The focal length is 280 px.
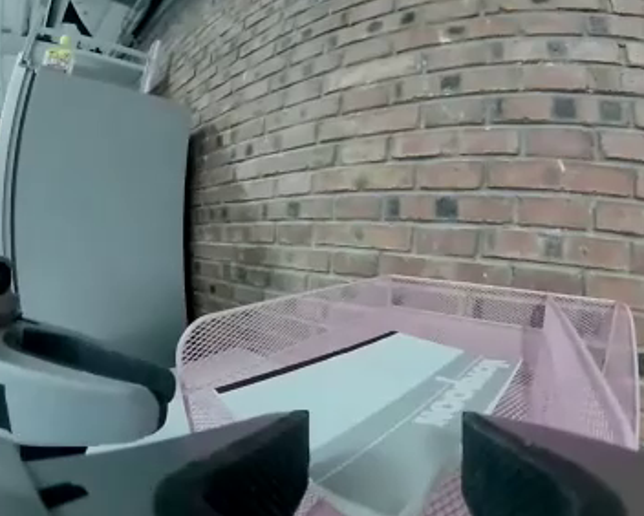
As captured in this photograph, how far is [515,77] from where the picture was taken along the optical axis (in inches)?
13.66

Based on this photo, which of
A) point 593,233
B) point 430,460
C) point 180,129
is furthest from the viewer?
point 180,129

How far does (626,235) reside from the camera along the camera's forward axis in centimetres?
25.3

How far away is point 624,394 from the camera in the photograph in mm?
141

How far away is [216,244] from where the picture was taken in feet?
2.856

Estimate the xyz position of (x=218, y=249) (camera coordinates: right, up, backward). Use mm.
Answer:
(-322, 27, -866)

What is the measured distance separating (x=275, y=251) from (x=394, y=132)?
39.4 centimetres

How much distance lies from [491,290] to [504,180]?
18.3 centimetres

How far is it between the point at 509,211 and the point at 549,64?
268mm

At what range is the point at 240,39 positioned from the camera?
0.799 metres

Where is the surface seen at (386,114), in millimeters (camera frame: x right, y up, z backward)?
(116, 282, -499)

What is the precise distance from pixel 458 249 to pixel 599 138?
11.67 inches

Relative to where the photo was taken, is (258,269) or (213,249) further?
(213,249)

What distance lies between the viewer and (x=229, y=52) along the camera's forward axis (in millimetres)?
833

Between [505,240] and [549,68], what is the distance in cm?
30.7

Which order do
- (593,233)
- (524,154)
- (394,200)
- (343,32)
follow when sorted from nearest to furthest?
(593,233), (524,154), (394,200), (343,32)

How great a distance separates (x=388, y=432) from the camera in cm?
10.7

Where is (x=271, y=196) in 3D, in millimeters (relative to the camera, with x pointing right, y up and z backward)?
(-128, 154, -703)

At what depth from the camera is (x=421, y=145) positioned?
0.458m

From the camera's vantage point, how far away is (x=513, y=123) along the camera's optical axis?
0.357 metres

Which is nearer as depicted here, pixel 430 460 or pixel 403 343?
pixel 430 460

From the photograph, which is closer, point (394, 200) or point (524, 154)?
point (524, 154)

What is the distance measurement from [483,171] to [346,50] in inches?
16.58
